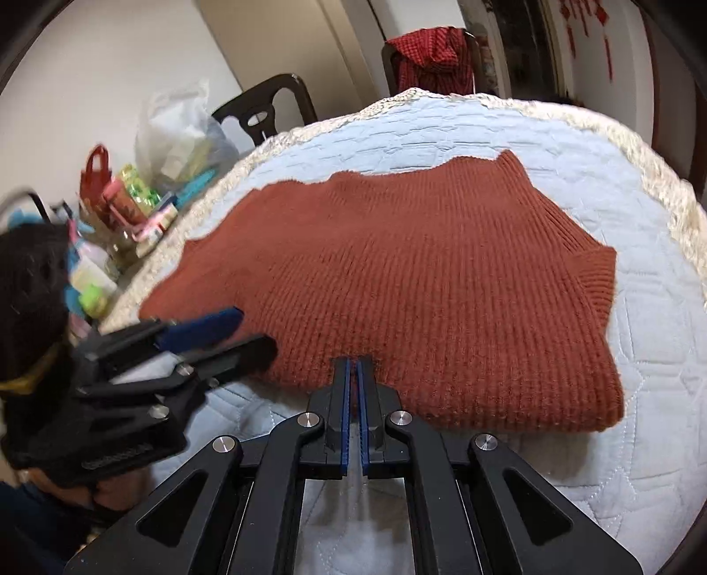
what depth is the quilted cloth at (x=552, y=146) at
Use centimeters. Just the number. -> 19.8
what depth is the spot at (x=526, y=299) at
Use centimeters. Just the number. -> 10.4
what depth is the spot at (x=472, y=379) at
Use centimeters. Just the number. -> 9.6
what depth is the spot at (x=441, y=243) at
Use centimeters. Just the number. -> 14.3
